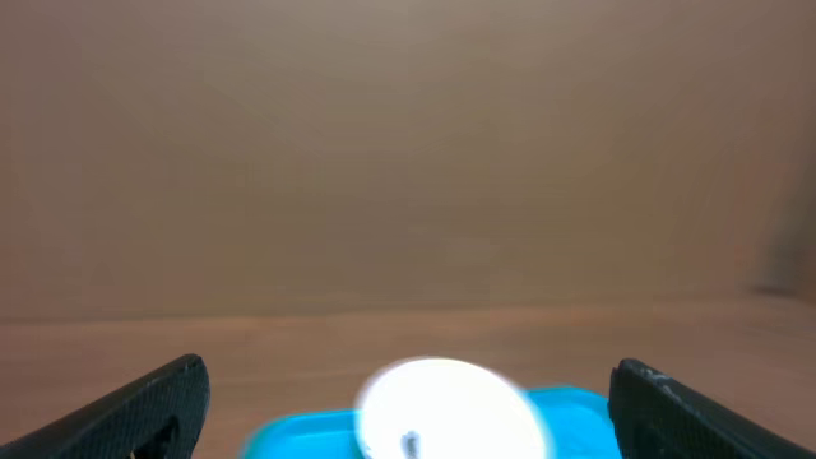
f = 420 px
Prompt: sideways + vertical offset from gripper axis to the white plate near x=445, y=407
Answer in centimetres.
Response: It's 4 centimetres right and 31 centimetres down in the gripper's frame.

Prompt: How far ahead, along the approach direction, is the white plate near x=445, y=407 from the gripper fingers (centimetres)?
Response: Looks like 26 centimetres.

